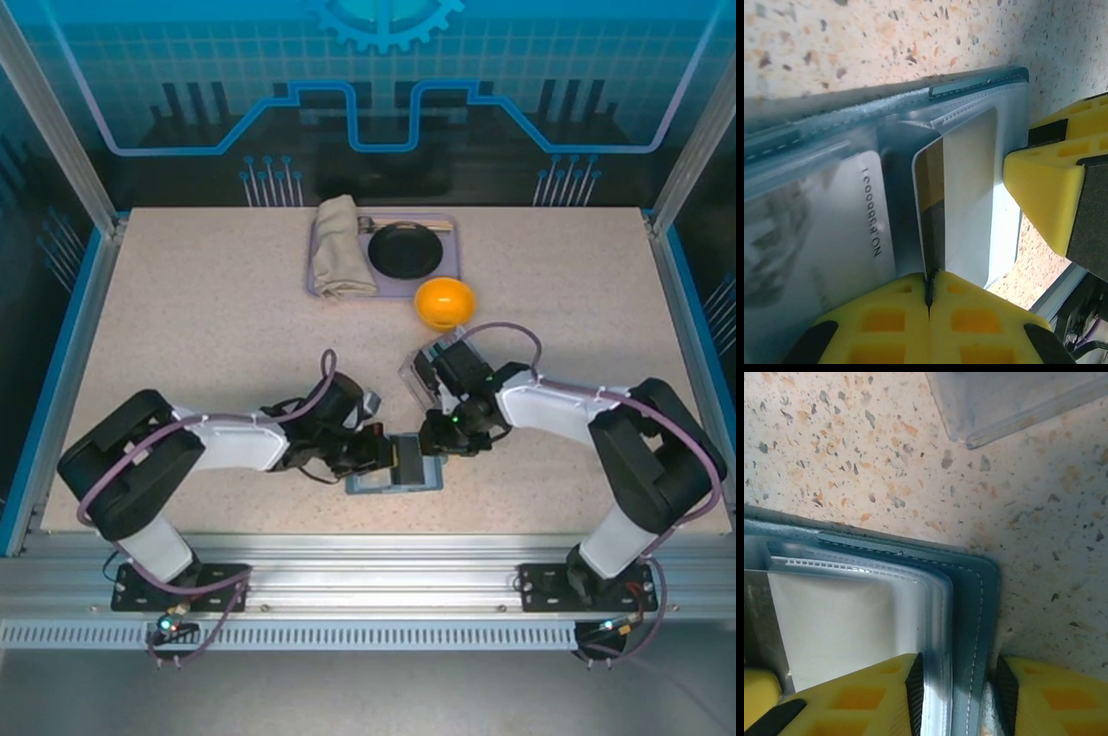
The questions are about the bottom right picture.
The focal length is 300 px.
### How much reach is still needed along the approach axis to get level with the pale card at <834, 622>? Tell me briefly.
The approach depth from the fingertips to the pale card at <834, 622> is about 0.4 in.

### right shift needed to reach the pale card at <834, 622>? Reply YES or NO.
NO

